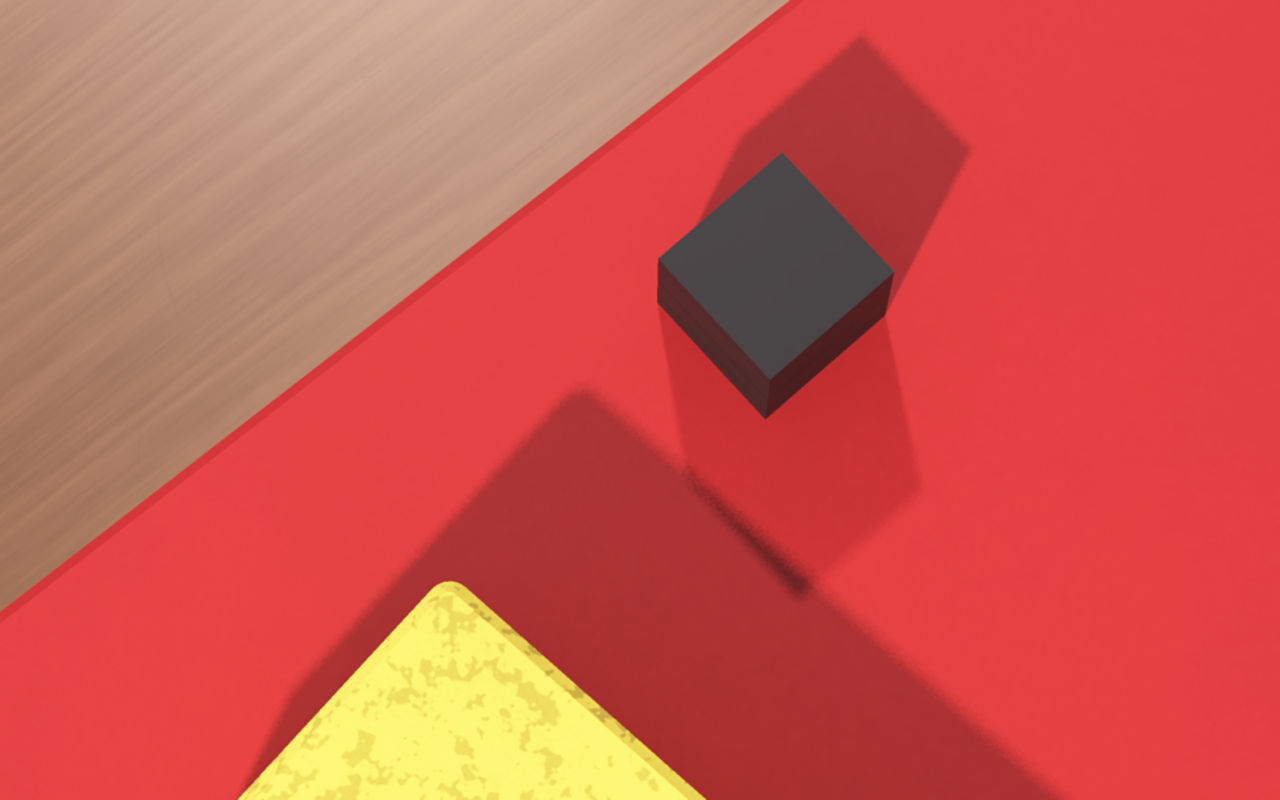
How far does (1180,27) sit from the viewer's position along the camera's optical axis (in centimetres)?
73.5

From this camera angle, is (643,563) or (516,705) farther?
(643,563)

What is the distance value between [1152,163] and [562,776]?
0.146m

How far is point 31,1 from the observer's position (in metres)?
1.524

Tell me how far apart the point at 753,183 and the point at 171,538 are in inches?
4.21

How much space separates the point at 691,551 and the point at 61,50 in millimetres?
842

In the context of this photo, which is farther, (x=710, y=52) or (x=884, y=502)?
(x=710, y=52)

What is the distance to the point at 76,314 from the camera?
1498mm

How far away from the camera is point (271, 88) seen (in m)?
1.517

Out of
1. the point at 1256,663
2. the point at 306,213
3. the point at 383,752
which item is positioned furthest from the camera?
the point at 306,213

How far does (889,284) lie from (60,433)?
0.817 m

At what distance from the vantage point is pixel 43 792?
70.5 cm

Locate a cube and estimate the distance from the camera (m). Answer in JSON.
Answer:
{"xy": [773, 285], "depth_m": 0.698}

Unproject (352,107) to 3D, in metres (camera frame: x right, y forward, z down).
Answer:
(-0.095, 1.516, -0.097)

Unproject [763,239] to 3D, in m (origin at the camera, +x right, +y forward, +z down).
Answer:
(0.019, 0.700, -0.025)

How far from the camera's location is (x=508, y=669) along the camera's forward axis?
2.197 ft

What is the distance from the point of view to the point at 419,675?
669mm

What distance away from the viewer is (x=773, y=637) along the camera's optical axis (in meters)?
0.711
